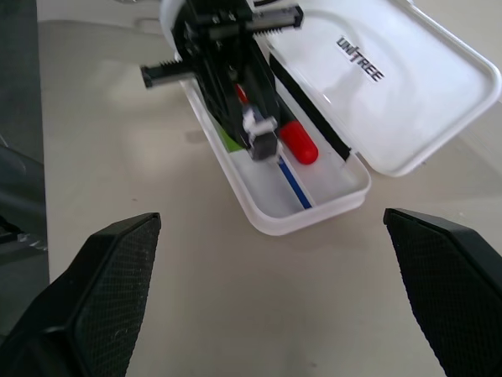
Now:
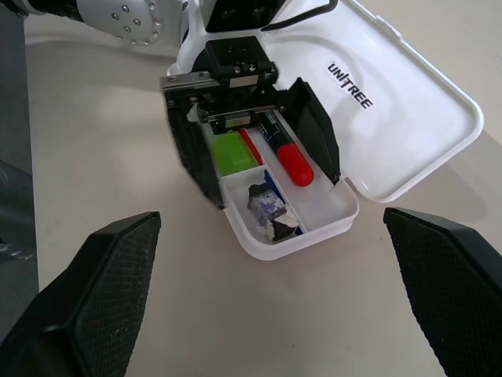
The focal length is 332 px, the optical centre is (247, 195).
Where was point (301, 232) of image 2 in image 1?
[310, 206]
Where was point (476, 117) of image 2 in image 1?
[494, 80]
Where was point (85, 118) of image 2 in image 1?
[95, 103]
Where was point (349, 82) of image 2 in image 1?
[359, 55]
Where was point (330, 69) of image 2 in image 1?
[339, 43]
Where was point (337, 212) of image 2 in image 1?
[347, 187]
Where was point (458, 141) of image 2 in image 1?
[473, 108]
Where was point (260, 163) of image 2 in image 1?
moved
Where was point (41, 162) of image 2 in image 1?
[54, 146]
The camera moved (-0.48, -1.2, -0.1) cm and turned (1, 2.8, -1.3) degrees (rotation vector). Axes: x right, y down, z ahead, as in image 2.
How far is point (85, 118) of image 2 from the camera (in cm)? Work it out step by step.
Match in image 1: (95, 103)
Lens distortion: small
With the camera's turn undone = (95, 103) rotated by (-1, -2.8, 1.3) degrees = (78, 103)
Disparity in y = 103 - 118 = -15 px
Pixels from centre = 103 - 195 = -92 px
Depth = (focal length * move down - pixels from centre * move ahead) / disparity = (332 * (-1.2) - (-92) * (-0.1)) / (-15) = (-398.4 - 9.2) / (-15) = -407.6 / (-15) = 27.2 cm
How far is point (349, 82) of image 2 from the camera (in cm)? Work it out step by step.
Match in image 1: (359, 55)
Lens distortion: small
With the camera's turn undone = (359, 55) rotated by (-1, -2.8, 1.3) degrees = (343, 66)
Disparity in y = 66 - 82 = -16 px
Pixels from centre = 66 - 195 = -129 px
Depth = (focal length * move down - pixels from centre * move ahead) / disparity = (332 * (-1.2) - (-129) * (-0.1)) / (-16) = (-398.4 - 12.9) / (-16) = -411.3 / (-16) = 25.7 cm
